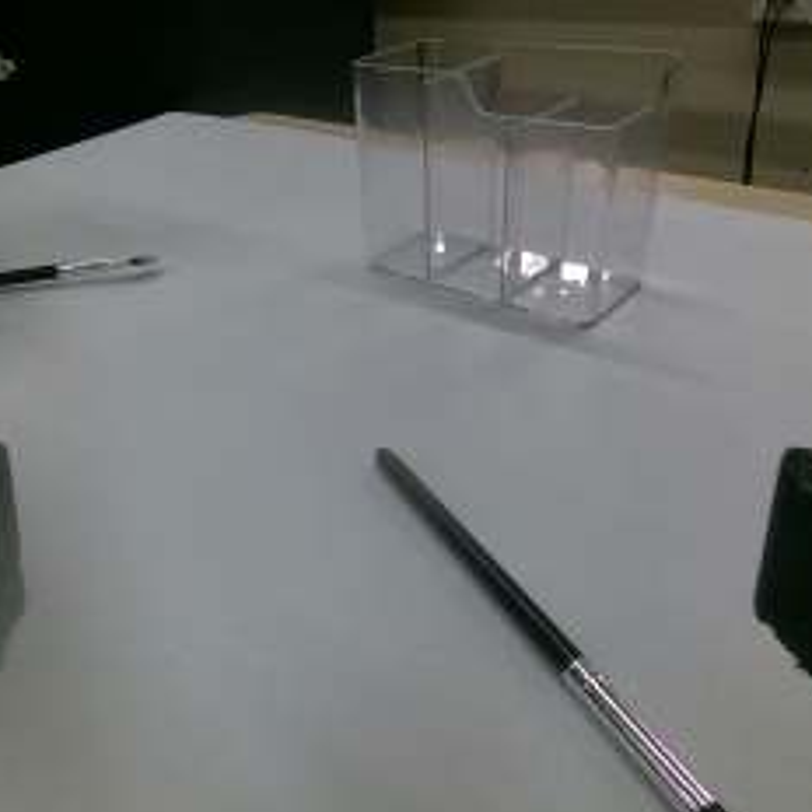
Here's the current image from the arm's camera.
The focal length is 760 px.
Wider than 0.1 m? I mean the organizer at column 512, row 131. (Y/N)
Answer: Y
